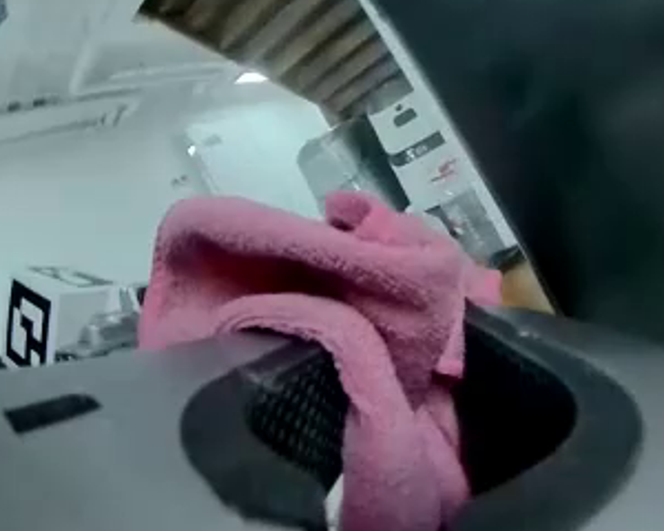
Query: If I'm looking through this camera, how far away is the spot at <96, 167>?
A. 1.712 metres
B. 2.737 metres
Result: B. 2.737 metres
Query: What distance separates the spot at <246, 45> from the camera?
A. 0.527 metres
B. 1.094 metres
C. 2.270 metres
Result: C. 2.270 metres
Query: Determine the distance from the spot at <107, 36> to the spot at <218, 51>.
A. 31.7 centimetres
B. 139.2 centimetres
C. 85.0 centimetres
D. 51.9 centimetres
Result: C. 85.0 centimetres
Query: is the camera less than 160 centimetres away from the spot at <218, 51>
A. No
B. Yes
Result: A. No
